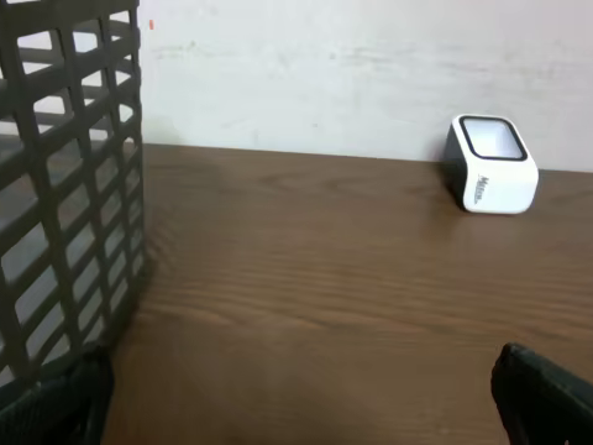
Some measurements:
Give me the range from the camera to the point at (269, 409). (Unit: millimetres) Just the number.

259

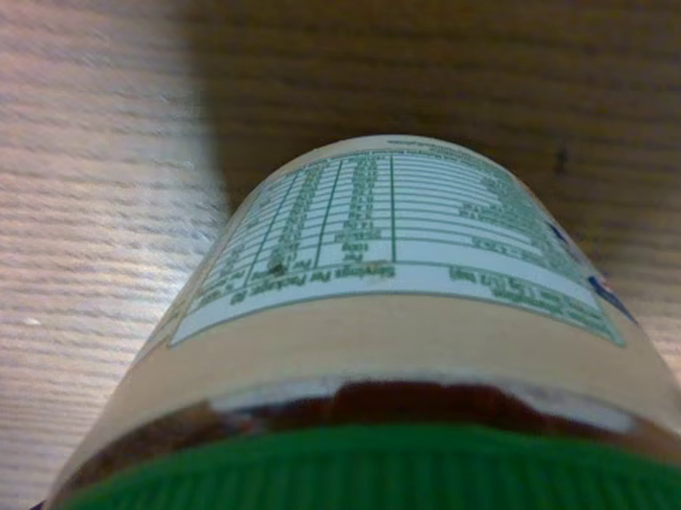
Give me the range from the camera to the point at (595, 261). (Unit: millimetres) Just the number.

90

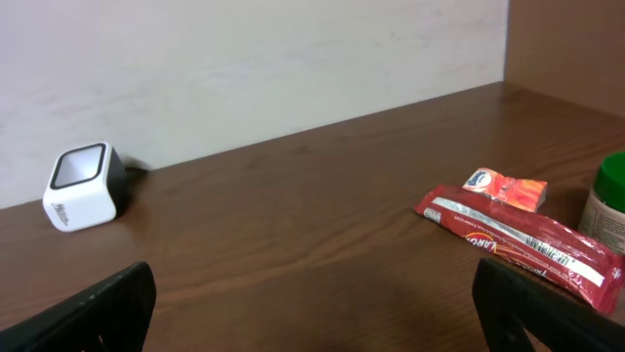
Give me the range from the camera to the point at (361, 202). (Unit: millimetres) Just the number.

399

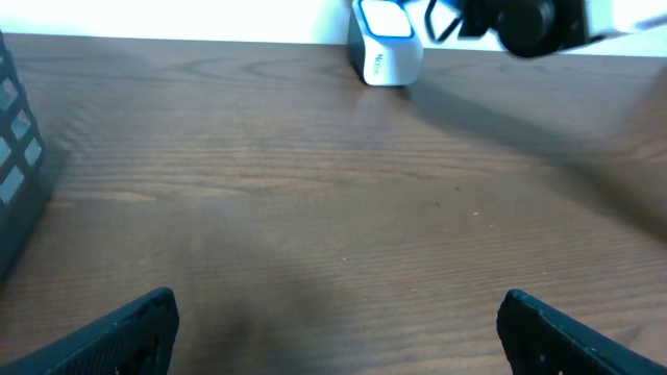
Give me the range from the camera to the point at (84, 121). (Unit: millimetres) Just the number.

350

